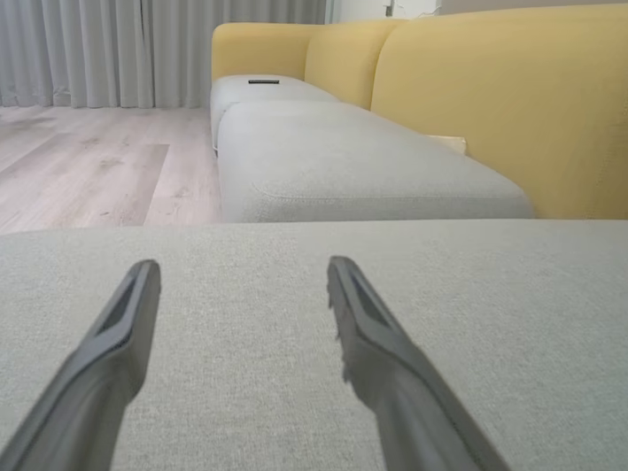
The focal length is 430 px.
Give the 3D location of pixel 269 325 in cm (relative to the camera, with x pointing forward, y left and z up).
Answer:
(33.6, 3.5, -7.0)

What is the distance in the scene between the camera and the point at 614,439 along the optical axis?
283mm

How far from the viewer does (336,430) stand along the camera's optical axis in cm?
26.0

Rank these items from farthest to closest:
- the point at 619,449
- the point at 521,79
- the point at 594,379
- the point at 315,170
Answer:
the point at 521,79, the point at 315,170, the point at 594,379, the point at 619,449

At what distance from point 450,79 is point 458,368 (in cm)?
109.2

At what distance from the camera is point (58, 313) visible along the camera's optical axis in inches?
12.76

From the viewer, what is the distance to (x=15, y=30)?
310.6cm

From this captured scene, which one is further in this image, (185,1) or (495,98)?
(185,1)

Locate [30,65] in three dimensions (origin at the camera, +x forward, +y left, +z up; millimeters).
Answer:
(3240, 2352, 1430)

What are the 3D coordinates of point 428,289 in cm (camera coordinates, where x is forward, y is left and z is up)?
(40.3, -9.9, -4.7)

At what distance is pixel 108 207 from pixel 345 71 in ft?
4.081

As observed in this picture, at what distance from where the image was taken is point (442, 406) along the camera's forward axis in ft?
0.224

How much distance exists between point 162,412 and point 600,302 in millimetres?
378

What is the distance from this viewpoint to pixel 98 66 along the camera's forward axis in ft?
11.062

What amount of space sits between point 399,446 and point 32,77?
13.858 ft

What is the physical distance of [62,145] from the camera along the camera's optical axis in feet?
7.368

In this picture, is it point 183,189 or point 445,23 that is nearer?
point 445,23

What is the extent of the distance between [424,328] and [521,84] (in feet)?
2.672

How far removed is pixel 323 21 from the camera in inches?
145.55

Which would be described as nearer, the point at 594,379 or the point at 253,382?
the point at 253,382

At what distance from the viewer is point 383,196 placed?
79.4cm

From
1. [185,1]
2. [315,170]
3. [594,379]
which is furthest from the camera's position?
[185,1]

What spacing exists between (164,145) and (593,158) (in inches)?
81.50
